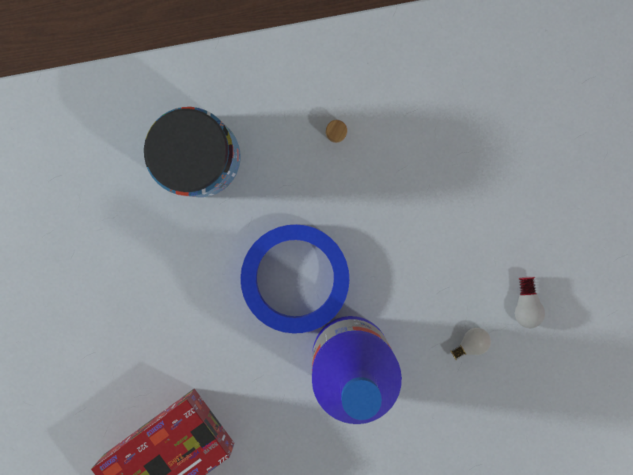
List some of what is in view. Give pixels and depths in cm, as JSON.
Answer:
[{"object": "cylinder", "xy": [336, 131], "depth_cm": 120.1}, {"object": "bottle", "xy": [354, 370], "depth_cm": 98.6}]

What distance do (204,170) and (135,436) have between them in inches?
10.36

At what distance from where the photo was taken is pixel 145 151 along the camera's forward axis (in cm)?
109.7

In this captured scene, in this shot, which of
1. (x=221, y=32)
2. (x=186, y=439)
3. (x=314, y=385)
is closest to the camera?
(x=314, y=385)

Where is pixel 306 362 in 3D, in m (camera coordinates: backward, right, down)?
(-1.234, -0.010, 0.124)

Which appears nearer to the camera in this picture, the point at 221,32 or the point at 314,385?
the point at 314,385

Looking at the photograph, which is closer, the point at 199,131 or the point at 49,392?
the point at 199,131

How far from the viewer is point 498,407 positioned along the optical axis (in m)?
1.235

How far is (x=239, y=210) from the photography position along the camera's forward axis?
48.47 inches

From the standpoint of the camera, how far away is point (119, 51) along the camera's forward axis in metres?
2.149

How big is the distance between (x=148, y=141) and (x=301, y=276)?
22.7cm

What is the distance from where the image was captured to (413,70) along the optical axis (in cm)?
122.8

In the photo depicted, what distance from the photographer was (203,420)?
1167mm

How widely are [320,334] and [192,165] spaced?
0.221m

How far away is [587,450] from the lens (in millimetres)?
1236

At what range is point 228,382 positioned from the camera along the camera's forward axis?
123.5 centimetres

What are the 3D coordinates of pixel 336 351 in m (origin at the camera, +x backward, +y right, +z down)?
(-1.031, 0.017, 0.094)

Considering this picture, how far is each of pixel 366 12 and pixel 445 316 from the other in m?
0.310
